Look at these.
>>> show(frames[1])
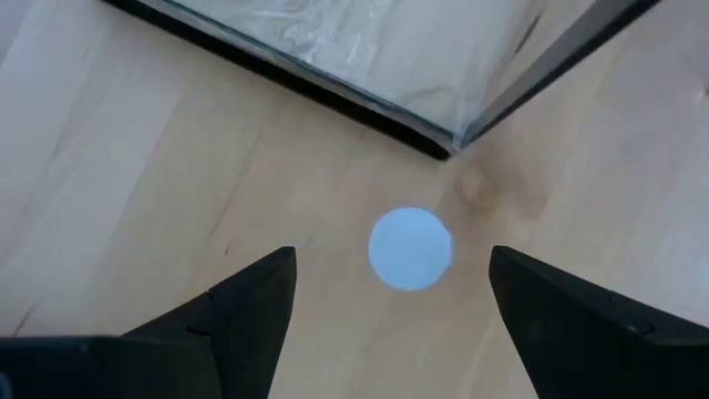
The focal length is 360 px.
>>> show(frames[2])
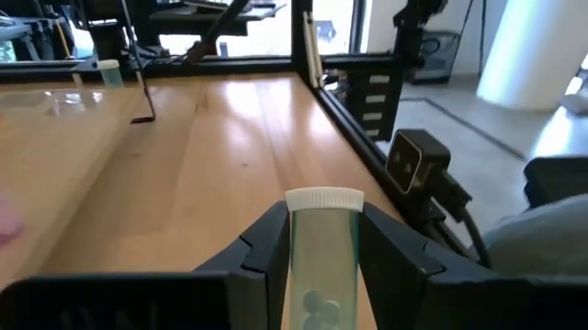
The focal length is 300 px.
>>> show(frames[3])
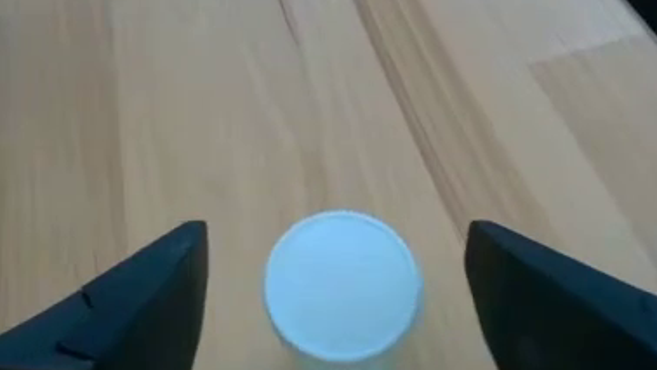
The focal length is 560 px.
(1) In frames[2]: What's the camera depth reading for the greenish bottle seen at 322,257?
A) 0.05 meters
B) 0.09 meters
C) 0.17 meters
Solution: B)
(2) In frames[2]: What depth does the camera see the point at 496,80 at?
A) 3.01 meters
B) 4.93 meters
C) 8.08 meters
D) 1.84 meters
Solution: A)
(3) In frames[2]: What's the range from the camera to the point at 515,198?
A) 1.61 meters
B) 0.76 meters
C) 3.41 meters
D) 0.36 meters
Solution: A)
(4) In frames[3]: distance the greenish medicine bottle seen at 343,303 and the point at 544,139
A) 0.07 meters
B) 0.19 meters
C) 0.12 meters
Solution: C)
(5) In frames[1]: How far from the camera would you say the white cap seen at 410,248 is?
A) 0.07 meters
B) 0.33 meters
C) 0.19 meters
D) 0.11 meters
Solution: D)
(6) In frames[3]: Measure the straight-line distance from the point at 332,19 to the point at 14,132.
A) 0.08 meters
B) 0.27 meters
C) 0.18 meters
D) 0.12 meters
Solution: D)
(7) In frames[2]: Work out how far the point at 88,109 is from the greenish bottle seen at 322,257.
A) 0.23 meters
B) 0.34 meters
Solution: B)
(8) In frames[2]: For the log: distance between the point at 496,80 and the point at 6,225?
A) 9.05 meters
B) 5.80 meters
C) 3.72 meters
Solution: C)
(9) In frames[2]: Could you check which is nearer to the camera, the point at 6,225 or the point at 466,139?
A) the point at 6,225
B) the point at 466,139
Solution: A)
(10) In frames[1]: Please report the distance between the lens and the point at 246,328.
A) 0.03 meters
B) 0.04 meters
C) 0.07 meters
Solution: C)
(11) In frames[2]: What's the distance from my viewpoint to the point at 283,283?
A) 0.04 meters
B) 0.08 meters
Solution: B)
